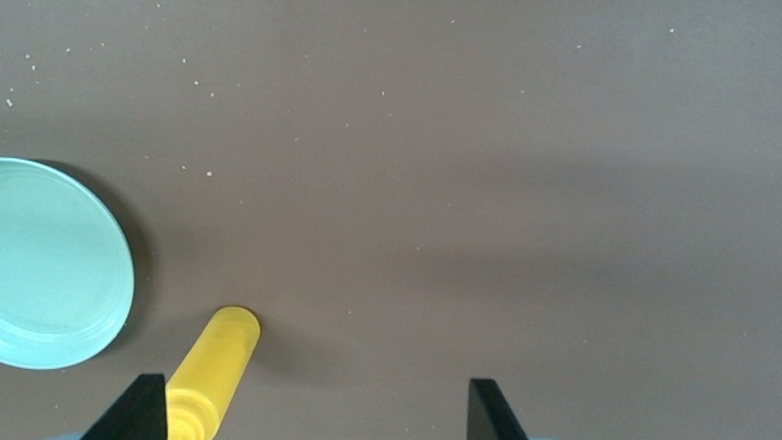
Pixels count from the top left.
### What is the depth gap between the gripper fingertips and the yellow squeeze bottle, along the approach direction only?
19.4 cm.

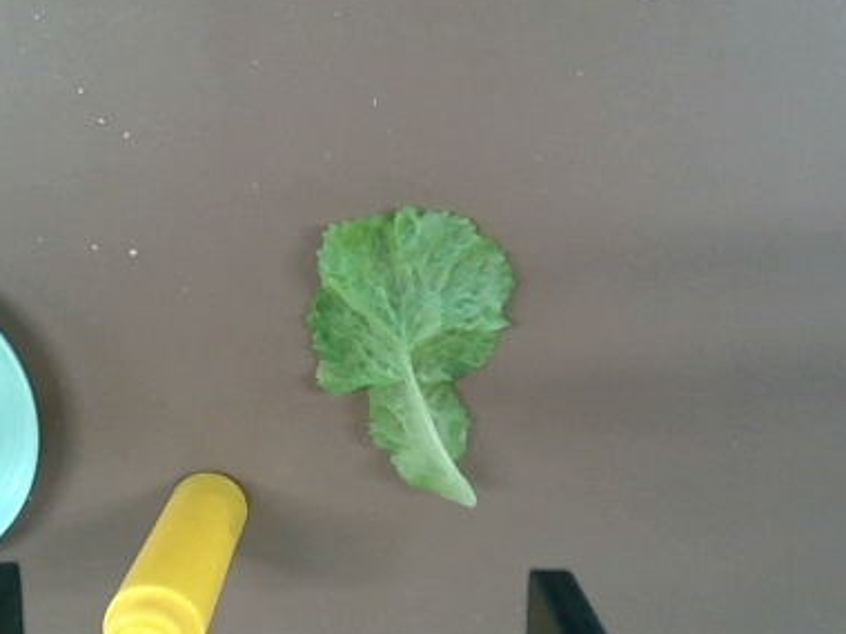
### What is the depth gap between the gripper fingertips and the lettuce leaf, along the approach direction only?
32.0 cm.

